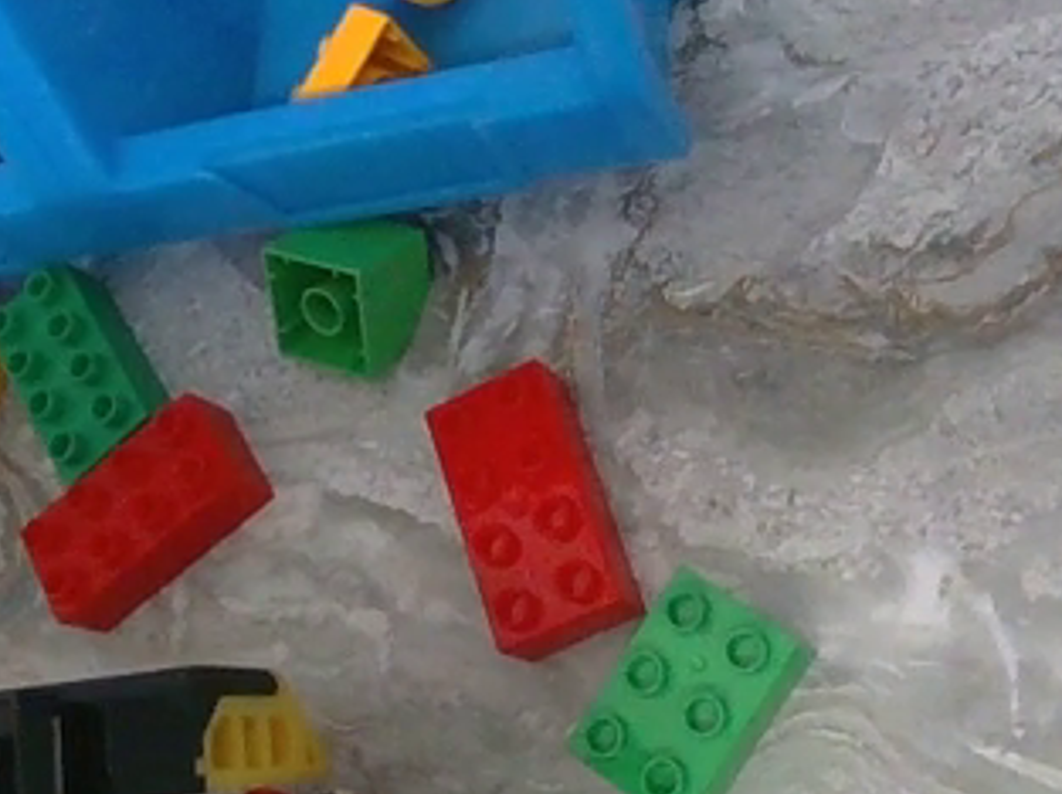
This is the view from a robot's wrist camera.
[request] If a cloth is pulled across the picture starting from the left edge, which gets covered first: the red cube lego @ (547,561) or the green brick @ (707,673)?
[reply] The red cube lego
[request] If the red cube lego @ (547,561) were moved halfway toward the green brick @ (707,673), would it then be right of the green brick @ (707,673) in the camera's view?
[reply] No
